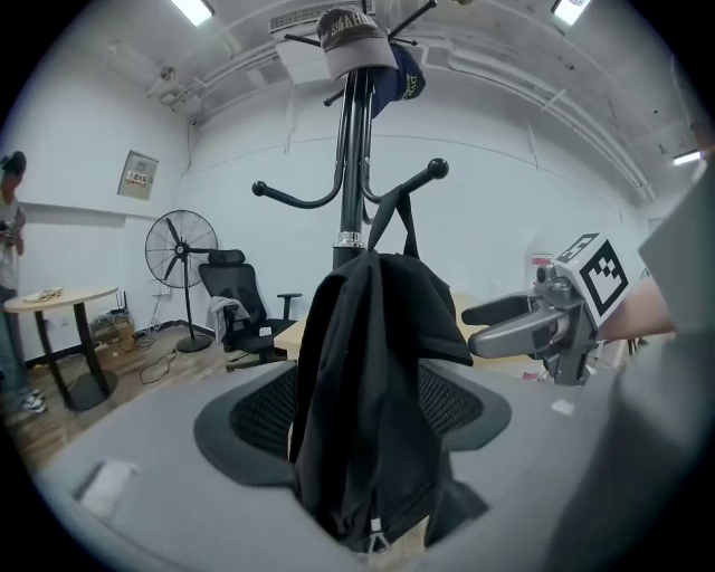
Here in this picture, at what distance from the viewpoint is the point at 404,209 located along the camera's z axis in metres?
0.177

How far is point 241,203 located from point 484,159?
234.1 centimetres

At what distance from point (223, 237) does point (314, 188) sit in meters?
1.069

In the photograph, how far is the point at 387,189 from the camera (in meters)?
1.250

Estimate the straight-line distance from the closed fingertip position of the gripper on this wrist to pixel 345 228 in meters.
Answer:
0.175

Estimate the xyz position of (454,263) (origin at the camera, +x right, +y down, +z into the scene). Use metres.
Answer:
(0.761, -0.155, 1.257)

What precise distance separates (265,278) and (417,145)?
1790 mm

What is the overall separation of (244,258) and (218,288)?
1.272 feet

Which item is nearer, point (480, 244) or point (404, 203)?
point (404, 203)

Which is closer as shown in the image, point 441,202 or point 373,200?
point 373,200

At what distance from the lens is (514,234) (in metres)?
1.160

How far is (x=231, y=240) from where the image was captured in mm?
1419

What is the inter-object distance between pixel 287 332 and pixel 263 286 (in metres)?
1.207

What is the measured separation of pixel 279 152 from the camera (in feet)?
4.298

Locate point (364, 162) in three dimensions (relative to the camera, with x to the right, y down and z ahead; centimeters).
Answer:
(0.7, -17.1, 21.1)

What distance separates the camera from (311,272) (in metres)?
1.368

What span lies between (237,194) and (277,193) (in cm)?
181.1

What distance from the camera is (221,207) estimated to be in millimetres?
1408

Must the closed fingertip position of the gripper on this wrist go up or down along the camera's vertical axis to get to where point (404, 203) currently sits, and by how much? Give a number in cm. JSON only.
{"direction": "up", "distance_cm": 14.1}

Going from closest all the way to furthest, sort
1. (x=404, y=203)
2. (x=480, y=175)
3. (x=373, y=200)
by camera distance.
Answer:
(x=404, y=203) < (x=373, y=200) < (x=480, y=175)

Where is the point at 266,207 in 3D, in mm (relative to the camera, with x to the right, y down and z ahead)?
(-859, -691, 1360)

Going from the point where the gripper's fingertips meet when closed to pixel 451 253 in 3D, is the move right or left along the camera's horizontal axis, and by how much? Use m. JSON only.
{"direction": "right", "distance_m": 0.732}

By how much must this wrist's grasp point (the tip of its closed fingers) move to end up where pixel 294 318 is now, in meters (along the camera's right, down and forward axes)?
(-0.589, 0.273, 1.310)

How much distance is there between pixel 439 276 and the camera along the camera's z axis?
1.280 m

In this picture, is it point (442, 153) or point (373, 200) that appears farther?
point (442, 153)

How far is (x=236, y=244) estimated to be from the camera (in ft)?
4.643

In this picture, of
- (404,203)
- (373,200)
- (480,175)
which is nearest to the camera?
(404,203)
